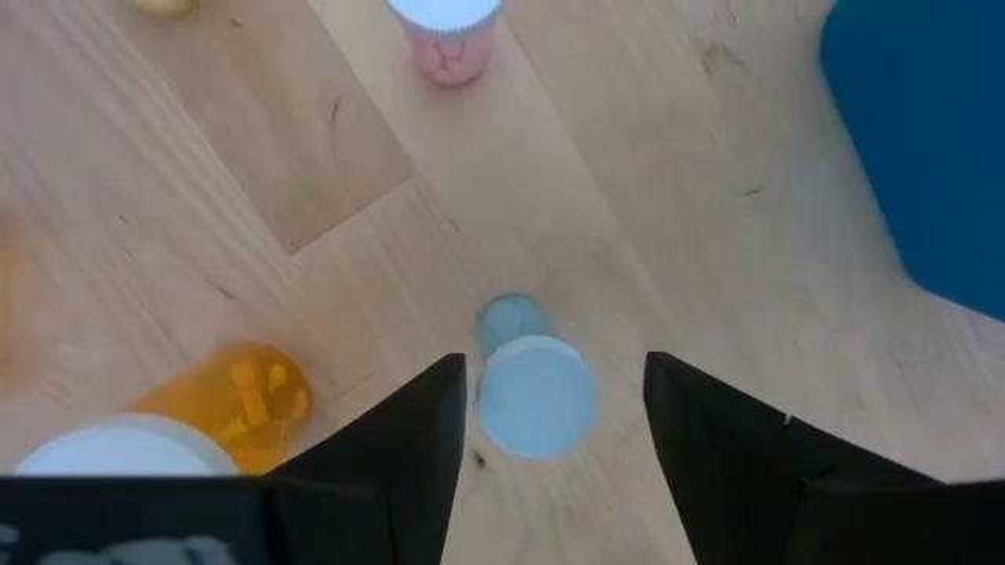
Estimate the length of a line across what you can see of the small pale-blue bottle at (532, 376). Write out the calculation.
Real span ≈ 2.4 cm
Opposite edges: (479, 376), (594, 376)
Span in pixels = 594 − 479 = 115 px
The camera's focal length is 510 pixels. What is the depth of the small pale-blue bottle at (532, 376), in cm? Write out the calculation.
Distance = focal length × real span / span in pixels = 510 × 2.4 / 115 = 10.6 cm
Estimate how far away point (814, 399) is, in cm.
18.3
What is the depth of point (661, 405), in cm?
9.6
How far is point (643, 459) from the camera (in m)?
0.181
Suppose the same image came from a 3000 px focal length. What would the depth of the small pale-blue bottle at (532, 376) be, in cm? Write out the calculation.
Distance = focal length × real span / span in pixels = 3000 × 2.4 / 115 = 62.6 cm
